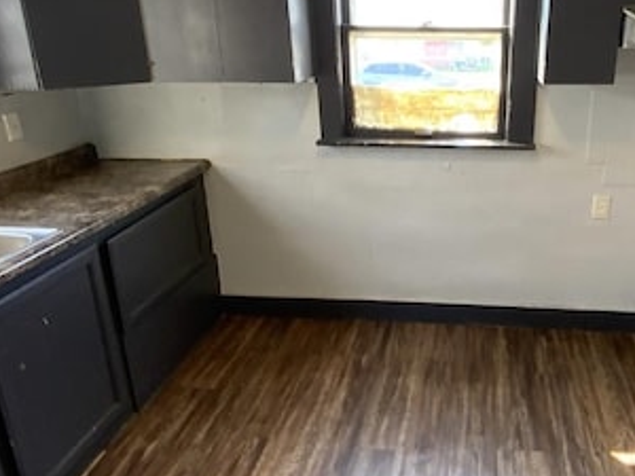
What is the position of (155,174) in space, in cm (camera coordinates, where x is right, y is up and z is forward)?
(-71, 32, 282)

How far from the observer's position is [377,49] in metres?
2.58

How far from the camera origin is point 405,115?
268 cm

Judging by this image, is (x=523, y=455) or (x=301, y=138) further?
(x=301, y=138)

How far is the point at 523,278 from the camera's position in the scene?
2764 mm

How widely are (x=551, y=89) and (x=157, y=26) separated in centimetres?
176

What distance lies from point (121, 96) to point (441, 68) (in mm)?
1596

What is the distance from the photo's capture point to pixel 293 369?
2.80 metres

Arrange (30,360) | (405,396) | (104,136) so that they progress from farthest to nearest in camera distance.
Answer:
(104,136), (405,396), (30,360)

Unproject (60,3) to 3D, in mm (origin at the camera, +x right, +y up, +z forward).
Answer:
(-945, 919, 2323)

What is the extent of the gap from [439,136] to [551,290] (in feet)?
3.29

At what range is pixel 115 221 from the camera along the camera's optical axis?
92.0 inches

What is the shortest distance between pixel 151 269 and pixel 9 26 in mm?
1074

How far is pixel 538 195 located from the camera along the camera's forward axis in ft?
8.42

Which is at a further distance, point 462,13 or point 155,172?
point 155,172

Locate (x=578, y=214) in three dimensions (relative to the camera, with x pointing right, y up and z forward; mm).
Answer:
(1303, 117, 2538)

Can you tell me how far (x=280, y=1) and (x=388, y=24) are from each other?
515mm

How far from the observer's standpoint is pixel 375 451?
88.1 inches

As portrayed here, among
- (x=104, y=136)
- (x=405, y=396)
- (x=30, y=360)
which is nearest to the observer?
(x=30, y=360)

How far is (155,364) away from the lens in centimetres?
272

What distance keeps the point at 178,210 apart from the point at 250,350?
787mm

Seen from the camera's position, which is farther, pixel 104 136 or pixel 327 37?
pixel 104 136

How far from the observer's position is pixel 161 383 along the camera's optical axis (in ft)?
9.16
